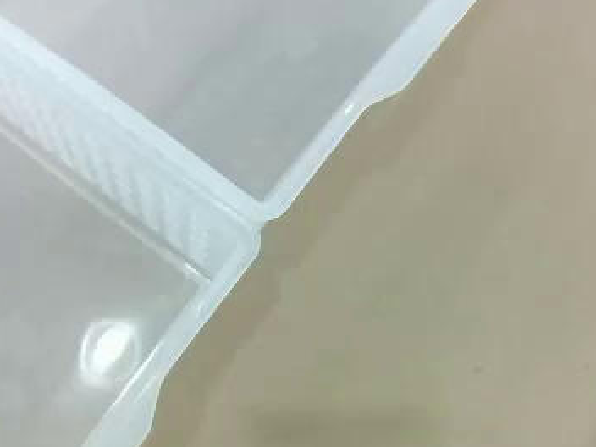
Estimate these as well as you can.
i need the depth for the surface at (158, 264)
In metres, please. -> approx. 0.257 metres
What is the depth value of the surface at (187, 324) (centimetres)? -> approx. 18.5 centimetres
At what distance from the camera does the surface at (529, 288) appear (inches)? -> approx. 10.9 inches
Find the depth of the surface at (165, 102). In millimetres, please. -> approx. 278 millimetres
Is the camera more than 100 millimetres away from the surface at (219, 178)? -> yes
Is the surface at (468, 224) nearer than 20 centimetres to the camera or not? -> no
